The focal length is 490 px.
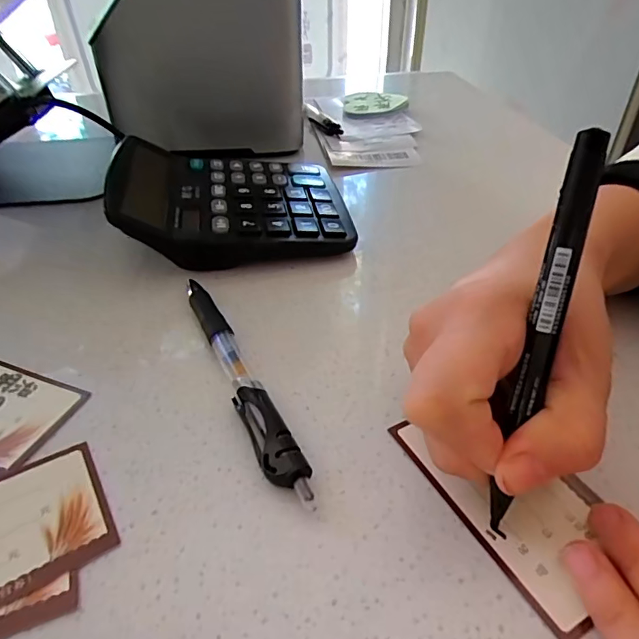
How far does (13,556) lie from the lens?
16.2cm

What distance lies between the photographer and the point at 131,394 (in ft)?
0.717

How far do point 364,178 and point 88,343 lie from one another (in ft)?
0.809

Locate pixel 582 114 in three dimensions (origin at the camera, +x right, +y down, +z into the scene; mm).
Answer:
(900, -702, 1674)

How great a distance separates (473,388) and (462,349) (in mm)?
12

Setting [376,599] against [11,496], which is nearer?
[376,599]

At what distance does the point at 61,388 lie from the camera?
8.64 inches

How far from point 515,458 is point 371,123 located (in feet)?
1.278

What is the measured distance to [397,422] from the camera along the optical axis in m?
0.205

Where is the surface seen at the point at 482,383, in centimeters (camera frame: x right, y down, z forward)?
(4.6, 1.8, 13.7)

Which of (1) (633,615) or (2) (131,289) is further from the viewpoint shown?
(2) (131,289)

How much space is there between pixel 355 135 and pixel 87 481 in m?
0.370

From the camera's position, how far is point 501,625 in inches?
5.79

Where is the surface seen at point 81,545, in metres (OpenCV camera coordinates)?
(-0.080, 0.076, 0.165)

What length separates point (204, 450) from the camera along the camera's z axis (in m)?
0.196

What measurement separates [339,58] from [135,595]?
4.919 ft

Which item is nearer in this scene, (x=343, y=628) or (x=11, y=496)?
(x=343, y=628)

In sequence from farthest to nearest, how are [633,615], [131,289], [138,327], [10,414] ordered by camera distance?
[131,289], [138,327], [10,414], [633,615]

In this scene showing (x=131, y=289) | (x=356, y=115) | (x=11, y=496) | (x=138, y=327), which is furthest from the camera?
(x=356, y=115)

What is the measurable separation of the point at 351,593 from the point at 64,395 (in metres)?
0.147

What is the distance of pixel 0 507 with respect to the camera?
0.175 m

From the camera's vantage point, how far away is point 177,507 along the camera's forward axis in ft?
0.581

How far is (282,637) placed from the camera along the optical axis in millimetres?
146
